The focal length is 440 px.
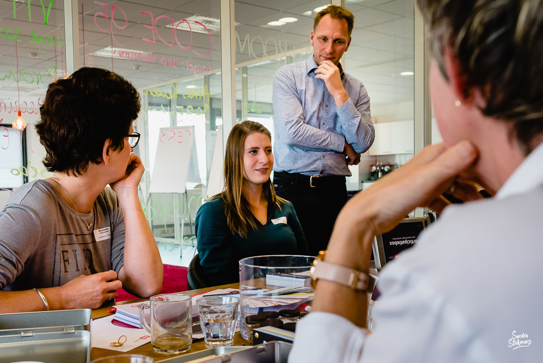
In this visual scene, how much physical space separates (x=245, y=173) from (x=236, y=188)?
133 millimetres

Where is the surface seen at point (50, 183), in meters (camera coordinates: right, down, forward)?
(-0.79, 0.01, 1.58)

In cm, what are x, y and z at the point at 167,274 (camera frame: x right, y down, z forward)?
(-131, 116, 552)

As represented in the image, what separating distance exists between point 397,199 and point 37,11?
300cm

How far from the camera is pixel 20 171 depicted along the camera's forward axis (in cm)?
284

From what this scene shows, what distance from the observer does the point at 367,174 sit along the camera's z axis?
484 centimetres

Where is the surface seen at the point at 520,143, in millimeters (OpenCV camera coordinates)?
(301, -46, 532)

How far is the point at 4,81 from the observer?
278 centimetres

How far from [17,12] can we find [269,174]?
1.93 m

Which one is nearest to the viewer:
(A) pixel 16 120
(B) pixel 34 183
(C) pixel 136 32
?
(B) pixel 34 183

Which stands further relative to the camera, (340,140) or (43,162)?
(340,140)

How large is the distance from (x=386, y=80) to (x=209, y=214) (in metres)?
3.58

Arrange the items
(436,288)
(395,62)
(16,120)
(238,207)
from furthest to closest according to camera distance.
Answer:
(395,62), (16,120), (238,207), (436,288)

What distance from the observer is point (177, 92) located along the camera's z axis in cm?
383

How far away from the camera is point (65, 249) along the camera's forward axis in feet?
5.03

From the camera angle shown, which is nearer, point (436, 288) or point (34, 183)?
point (436, 288)

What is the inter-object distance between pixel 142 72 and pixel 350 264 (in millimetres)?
3371

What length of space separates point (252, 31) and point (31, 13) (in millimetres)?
1768

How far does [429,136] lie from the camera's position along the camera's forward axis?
5148 mm

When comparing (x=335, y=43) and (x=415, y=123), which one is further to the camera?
(x=415, y=123)

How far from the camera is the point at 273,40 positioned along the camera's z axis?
4078 millimetres

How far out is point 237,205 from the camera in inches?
89.7

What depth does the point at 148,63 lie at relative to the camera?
12.1 feet
